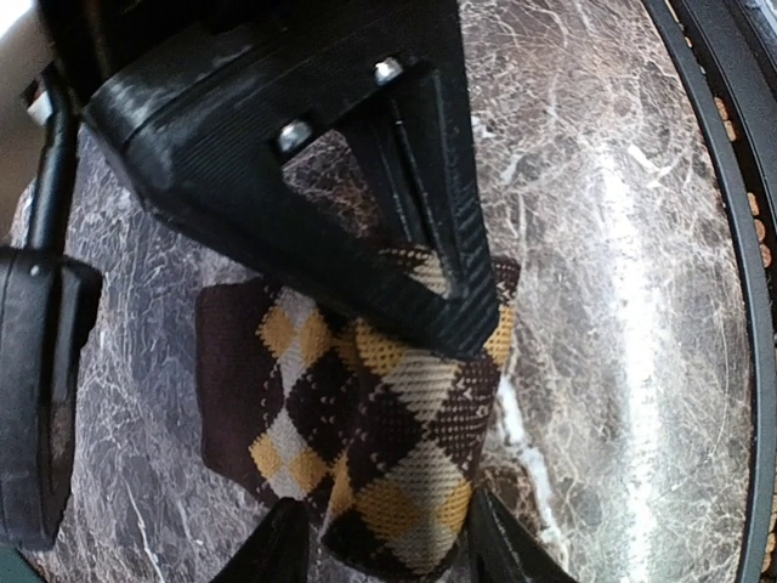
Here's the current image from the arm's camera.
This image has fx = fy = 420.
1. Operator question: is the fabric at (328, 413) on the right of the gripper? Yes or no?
No
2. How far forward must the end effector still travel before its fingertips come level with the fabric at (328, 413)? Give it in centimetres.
The fabric at (328, 413): 2.7 cm.
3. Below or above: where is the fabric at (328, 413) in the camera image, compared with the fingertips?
In the camera image, the fabric at (328, 413) is above the fingertips.
